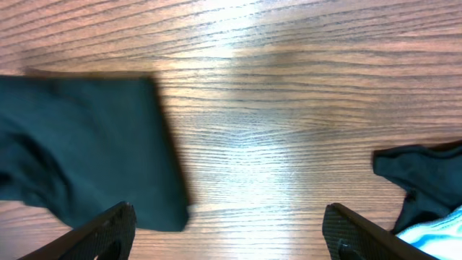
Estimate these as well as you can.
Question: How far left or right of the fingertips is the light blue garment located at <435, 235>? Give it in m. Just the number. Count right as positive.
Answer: 0.195

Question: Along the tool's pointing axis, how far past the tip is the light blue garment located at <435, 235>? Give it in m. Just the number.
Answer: 0.088

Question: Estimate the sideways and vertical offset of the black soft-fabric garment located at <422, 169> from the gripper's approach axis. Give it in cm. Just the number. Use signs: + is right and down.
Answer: [16.3, 4.1]

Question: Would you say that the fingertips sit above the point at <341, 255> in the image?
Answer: yes

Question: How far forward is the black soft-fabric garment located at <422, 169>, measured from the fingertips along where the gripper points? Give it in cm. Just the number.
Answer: 9.3

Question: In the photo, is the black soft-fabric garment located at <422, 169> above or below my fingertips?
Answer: above

